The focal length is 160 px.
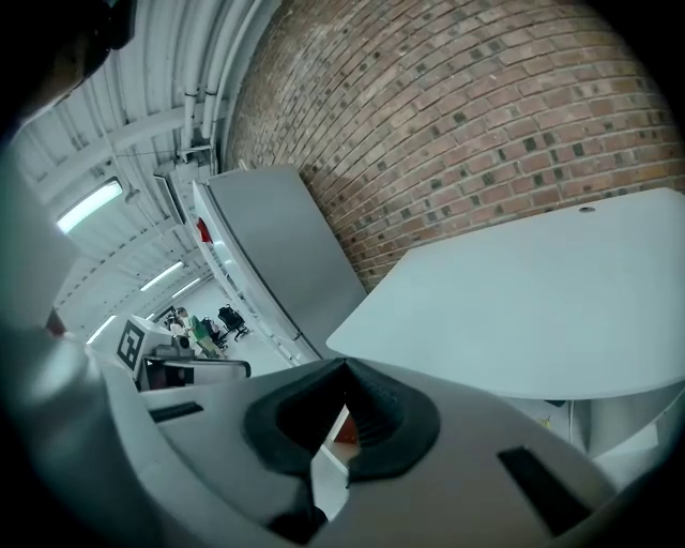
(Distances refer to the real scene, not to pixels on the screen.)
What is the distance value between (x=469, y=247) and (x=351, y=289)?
658mm

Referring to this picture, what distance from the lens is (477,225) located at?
20.05 inches

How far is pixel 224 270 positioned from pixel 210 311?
482.0 centimetres

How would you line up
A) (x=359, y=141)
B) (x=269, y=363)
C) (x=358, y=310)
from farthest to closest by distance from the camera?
1. (x=269, y=363)
2. (x=359, y=141)
3. (x=358, y=310)

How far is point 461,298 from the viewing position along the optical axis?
301 mm

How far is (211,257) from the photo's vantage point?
928 millimetres

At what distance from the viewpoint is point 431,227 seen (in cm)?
64.0

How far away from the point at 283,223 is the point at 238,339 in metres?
4.685

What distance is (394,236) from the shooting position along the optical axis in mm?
779

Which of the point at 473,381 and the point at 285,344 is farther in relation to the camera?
the point at 285,344

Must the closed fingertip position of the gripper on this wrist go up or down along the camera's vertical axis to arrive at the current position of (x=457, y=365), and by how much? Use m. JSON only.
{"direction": "down", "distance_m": 0.074}

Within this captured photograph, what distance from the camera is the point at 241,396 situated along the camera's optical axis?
0.050 m

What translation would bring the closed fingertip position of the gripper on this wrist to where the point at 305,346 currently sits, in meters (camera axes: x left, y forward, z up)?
(0.182, 0.623, -0.274)

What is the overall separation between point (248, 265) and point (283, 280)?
16.5 centimetres

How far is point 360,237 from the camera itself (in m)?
0.922

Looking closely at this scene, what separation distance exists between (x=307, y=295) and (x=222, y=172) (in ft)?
7.595

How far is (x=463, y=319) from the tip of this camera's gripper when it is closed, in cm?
27.0

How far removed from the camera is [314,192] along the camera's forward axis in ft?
3.086

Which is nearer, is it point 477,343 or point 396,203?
point 477,343

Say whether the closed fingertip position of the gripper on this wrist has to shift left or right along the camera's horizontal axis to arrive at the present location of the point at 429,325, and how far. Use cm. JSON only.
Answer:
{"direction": "right", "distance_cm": 17.5}

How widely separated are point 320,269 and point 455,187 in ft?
2.357

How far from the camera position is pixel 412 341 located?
0.921 feet

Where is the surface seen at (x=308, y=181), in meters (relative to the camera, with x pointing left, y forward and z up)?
(0.228, 0.918, 0.612)

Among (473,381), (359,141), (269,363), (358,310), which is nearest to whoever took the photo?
(473,381)

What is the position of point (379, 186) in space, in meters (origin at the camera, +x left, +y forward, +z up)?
(-0.161, 0.683, 0.425)

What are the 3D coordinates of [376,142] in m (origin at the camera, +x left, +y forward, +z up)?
(-0.135, 0.570, 0.584)

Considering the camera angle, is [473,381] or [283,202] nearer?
[473,381]
